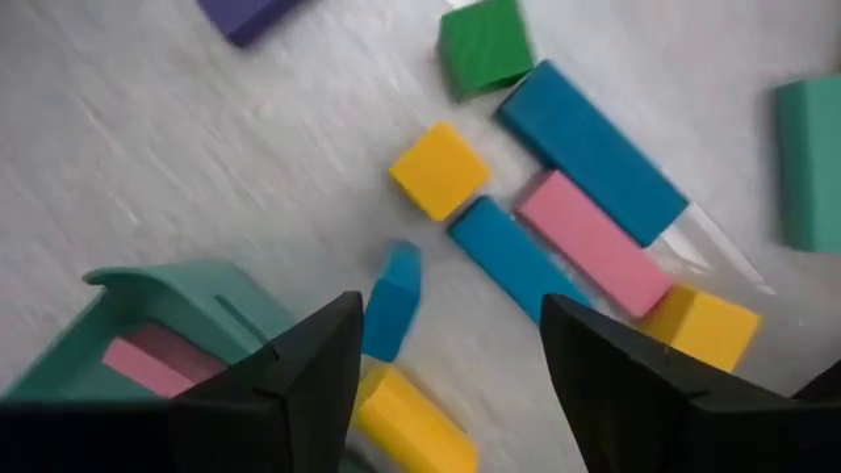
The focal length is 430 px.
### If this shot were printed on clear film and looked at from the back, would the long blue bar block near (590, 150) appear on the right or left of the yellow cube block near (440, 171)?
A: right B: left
B

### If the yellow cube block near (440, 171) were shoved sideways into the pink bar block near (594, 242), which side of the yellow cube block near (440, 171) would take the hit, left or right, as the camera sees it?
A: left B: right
B

